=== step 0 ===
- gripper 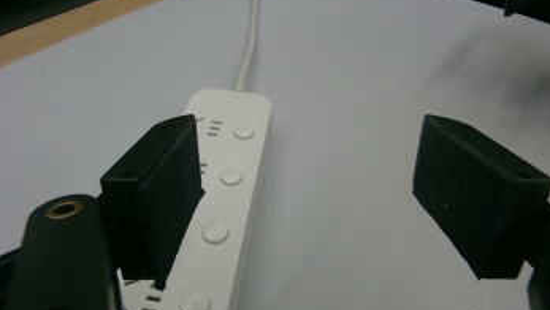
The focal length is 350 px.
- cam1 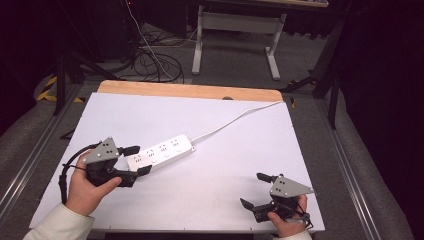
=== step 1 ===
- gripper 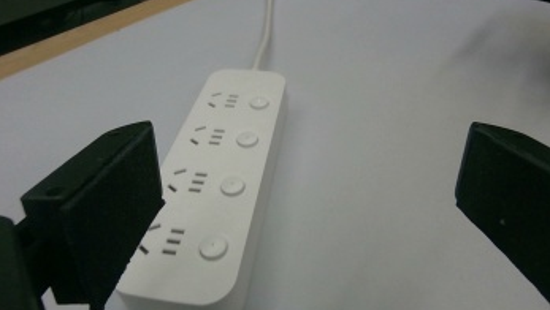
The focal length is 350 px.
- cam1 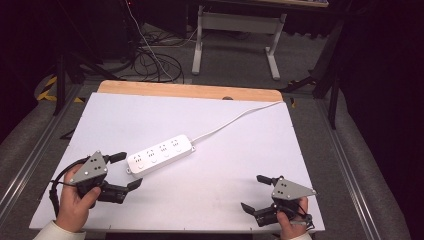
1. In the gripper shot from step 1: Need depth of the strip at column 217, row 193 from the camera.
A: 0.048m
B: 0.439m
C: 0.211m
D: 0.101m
C
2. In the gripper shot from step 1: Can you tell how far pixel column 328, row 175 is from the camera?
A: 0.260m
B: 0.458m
A
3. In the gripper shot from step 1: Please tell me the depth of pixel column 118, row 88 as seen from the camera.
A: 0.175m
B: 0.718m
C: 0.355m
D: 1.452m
C
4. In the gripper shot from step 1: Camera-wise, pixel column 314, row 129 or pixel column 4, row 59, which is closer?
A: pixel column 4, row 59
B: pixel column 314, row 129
B
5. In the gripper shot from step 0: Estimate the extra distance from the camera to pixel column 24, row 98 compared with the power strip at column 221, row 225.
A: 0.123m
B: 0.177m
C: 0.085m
A
